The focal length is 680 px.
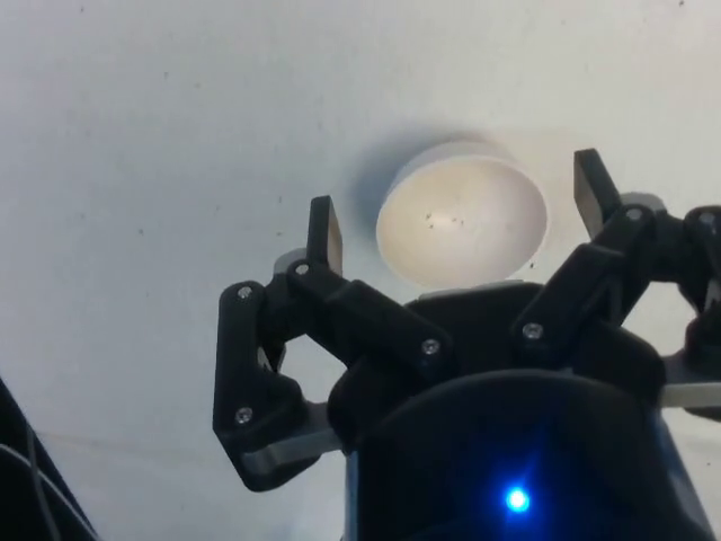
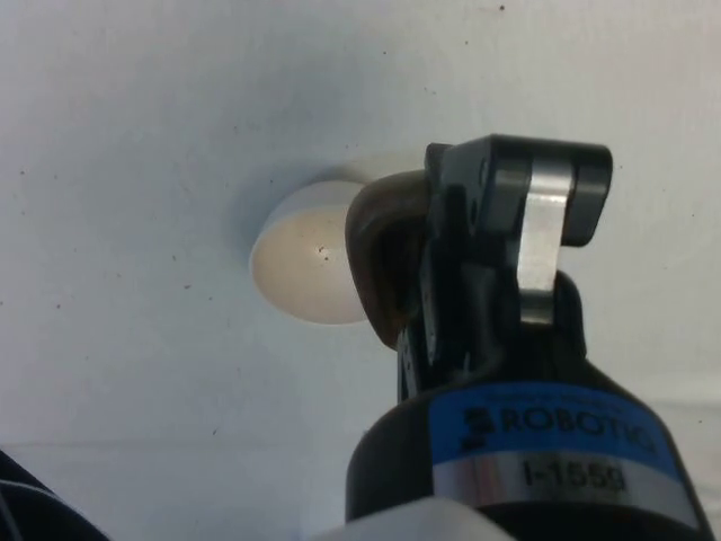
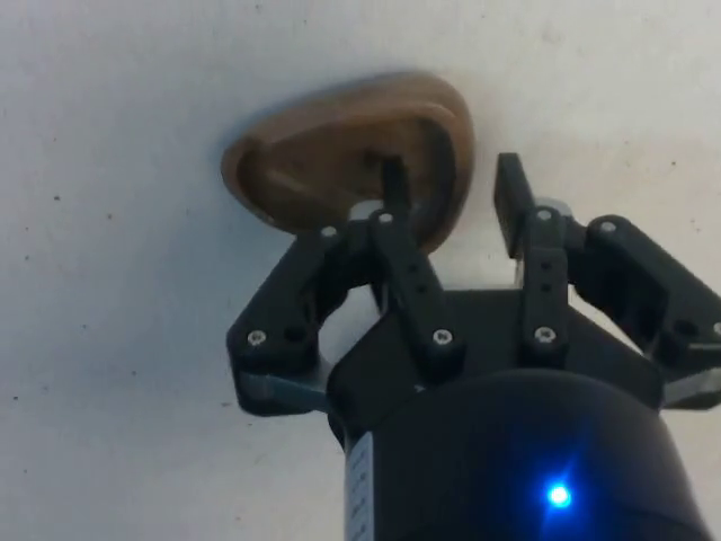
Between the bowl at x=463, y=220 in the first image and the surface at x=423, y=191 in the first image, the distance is 4.2 centimetres.
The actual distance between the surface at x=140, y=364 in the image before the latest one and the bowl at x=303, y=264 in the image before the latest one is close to 20.8 centimetres.
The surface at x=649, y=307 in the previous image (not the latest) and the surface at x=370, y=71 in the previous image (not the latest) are 33.0 centimetres apart.
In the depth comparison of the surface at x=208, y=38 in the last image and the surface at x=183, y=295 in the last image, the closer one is the surface at x=208, y=38 in the last image.
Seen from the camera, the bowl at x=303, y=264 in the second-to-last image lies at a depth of 51.9 centimetres.
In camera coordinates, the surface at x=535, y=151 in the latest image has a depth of 28.2 centimetres.
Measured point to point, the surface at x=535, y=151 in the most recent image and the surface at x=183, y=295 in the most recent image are 17.2 centimetres apart.
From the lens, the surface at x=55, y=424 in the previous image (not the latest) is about 68.8 centimetres away.
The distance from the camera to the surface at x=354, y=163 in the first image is 49.9 centimetres.
